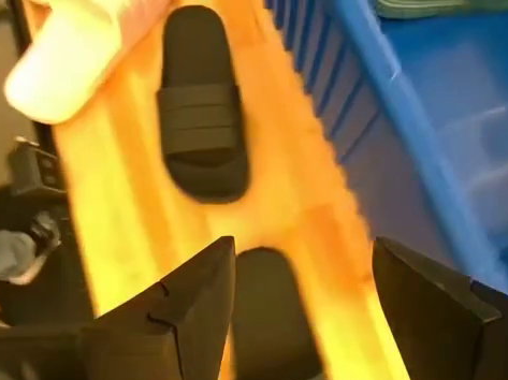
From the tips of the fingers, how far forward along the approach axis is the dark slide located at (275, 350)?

16.6 centimetres

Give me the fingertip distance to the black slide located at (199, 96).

28.3 centimetres

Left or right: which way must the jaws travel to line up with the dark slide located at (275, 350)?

left

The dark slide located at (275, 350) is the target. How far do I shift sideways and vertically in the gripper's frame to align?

left 1.6 centimetres, down 20.6 centimetres

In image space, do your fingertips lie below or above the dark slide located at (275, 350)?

above

